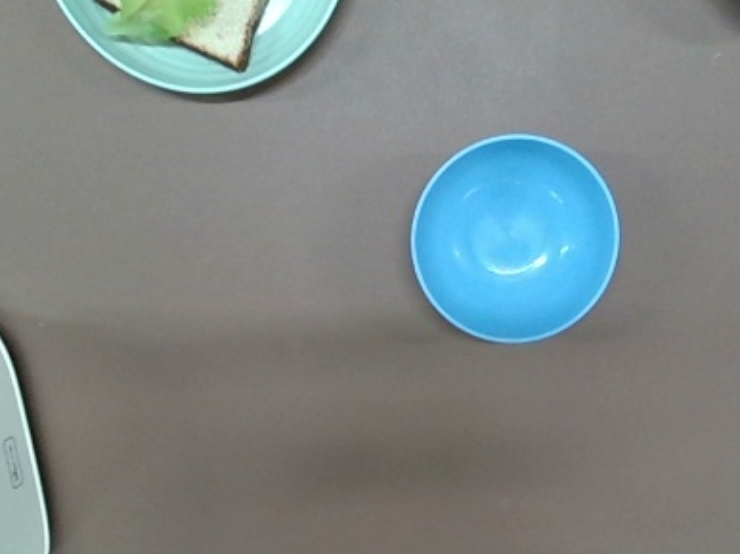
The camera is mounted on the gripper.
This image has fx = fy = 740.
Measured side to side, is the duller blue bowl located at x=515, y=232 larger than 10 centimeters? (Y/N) Y
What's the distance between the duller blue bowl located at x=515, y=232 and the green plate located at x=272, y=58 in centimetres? 19.9 centimeters
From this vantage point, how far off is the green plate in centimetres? 48.6 centimeters
